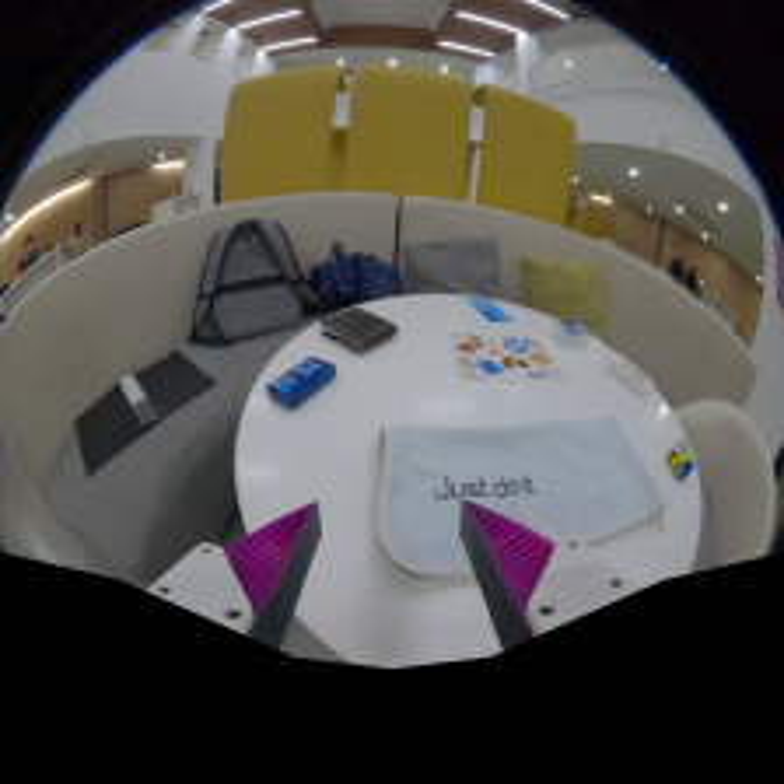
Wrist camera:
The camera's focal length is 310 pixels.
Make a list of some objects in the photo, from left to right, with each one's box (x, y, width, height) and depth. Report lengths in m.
- gray backpack: [189, 220, 133, 126]; 0.967 m
- blue packet: [266, 357, 70, 53]; 0.401 m
- light blue towel: [378, 420, 287, 158]; 0.313 m
- gray cushion: [402, 238, 98, 60]; 1.152 m
- colorful sticker sheet: [452, 332, 112, 50]; 0.534 m
- blue packet: [466, 298, 48, 24]; 0.716 m
- yellow-green cushion: [522, 259, 84, 81]; 1.097 m
- white box: [606, 357, 48, 42]; 0.494 m

